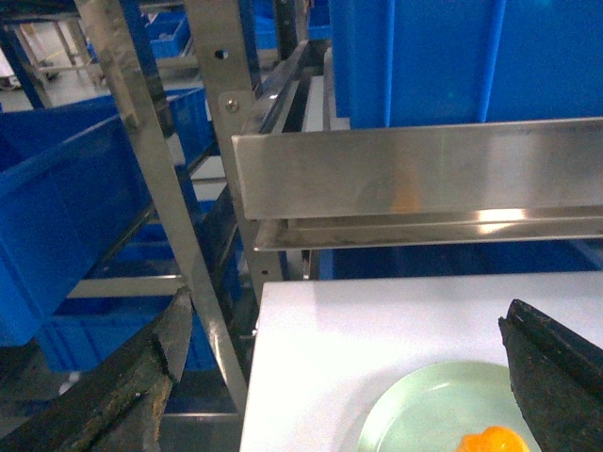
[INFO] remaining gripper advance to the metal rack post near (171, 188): 32 centimetres.
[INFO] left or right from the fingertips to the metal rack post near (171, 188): Left.
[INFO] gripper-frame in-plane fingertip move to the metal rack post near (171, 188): Left: 16 centimetres, then down: 10 centimetres.
